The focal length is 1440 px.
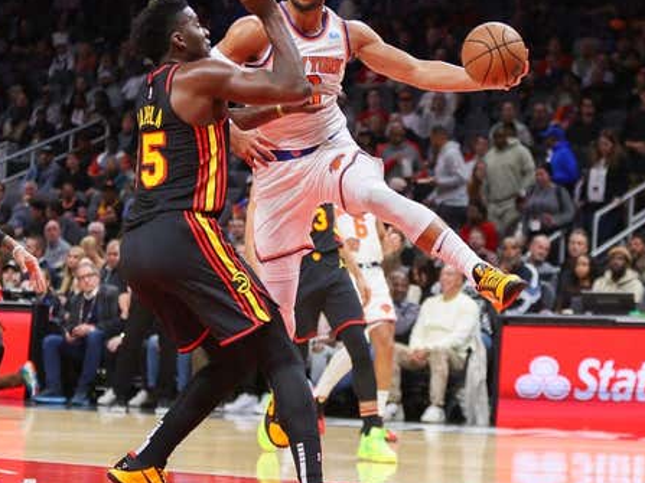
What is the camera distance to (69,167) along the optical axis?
20.1 m

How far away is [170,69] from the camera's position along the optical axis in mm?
6015

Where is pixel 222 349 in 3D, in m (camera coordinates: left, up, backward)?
(0.43, -0.46, -6.18)

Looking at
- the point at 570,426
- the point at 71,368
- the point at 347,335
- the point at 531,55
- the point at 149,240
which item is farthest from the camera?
the point at 531,55

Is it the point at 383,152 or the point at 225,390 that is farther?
the point at 383,152

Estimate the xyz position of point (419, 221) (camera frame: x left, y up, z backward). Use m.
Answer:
(-0.47, 0.10, -7.01)

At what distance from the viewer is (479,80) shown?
7233mm

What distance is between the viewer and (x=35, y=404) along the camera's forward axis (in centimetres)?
1483

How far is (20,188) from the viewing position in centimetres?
2050

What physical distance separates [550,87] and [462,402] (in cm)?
555

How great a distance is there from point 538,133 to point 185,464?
9.17 meters

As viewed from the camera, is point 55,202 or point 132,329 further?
point 55,202

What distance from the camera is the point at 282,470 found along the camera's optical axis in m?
8.57

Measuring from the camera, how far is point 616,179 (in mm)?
15893

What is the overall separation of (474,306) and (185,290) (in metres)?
7.61

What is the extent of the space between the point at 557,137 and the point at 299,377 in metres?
10.8

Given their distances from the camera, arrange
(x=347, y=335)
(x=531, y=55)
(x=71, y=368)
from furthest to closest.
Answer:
(x=531, y=55), (x=71, y=368), (x=347, y=335)

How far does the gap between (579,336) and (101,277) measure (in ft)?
18.0

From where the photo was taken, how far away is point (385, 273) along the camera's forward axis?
14337 mm

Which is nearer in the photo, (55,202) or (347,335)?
(347,335)

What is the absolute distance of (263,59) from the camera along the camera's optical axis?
749 centimetres

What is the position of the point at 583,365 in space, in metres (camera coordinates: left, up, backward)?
(-2.27, -1.08, -12.64)

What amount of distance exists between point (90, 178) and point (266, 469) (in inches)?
471
